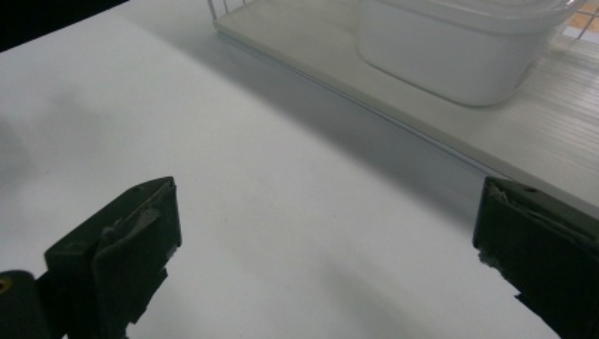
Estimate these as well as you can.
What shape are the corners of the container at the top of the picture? Rounded
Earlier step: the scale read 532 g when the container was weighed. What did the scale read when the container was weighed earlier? 532 g
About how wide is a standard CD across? About 12 centimetres
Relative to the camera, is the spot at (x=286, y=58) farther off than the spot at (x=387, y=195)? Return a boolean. true
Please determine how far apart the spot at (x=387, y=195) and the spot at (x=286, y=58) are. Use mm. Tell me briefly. The distance from the spot at (x=387, y=195) to the spot at (x=286, y=58) is 150 mm.
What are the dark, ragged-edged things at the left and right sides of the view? The gripper's fingers
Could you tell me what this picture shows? A gripper's two dark, worn fingers are open over a plain white surface, with a white plastic container on a pale ridged shelf or tray beyond.
